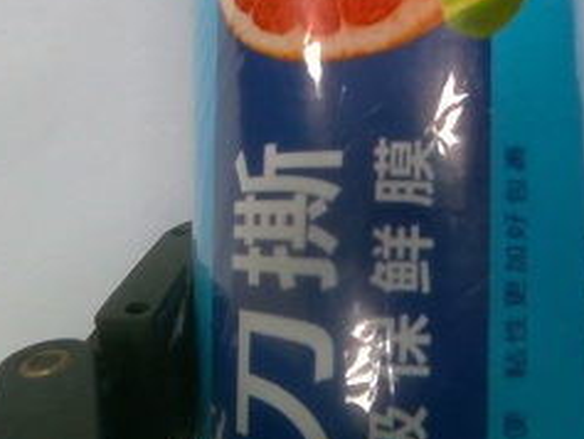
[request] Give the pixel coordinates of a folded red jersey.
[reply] I can't answer that: there isn't a folded red jersey in the photo.
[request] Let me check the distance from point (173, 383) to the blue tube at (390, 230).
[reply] 4.3 cm.
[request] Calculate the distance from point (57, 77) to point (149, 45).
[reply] 2.1 cm.
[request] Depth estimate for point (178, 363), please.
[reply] 7.7 cm.
